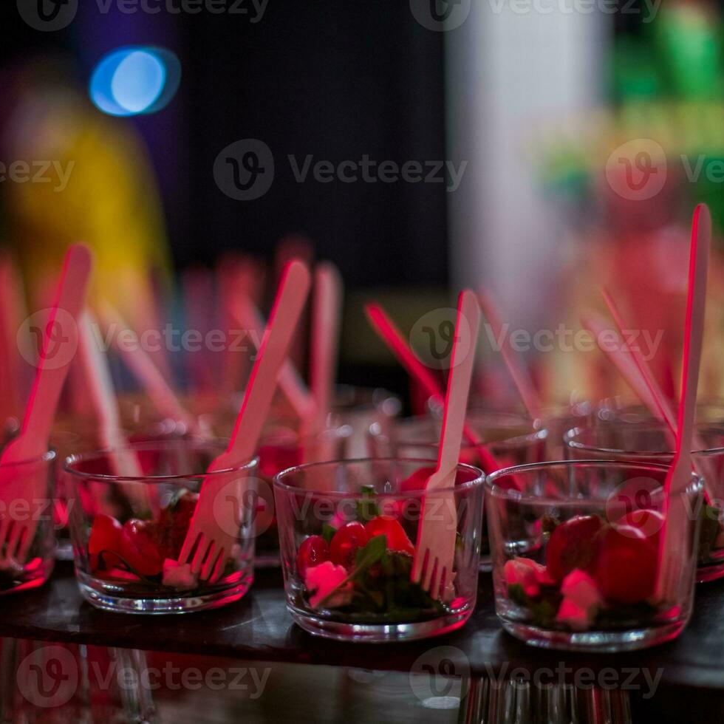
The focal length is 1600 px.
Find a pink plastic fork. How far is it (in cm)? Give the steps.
Location: (685, 416)
Edge pixels: (669, 598), (702, 204)
Apparent size = √((702 - 669)² + (598 - 204)²) = 395 px
Actual size ≈ 15.2 cm
Distance from the camera = focal length · actual size / apparent size = 1600 · 15.2 / 395 = 61.6 cm
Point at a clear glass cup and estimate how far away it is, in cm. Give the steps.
Location: (592, 554)
Edge pixels: (487, 521), (694, 584)
Apparent size = √((694 - 487)² + (584 - 521)²) = 216 px
Actual size ≈ 8.1 cm
Distance from the camera = focal length · actual size / apparent size = 1600 · 8.1 / 216 = 60.0 cm
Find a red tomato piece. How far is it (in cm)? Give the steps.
Location: (626, 566)
Edge pixels: (623, 525), (629, 603)
Apparent size = √((629 - 623)² + (603 - 525)²) = 78 px
Actual size ≈ 2.9 cm
Distance from the camera = focal length · actual size / apparent size = 1600 · 2.9 / 78 = 59.5 cm
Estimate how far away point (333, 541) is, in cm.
62.8
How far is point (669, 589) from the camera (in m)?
0.595
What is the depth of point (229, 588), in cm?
67.4
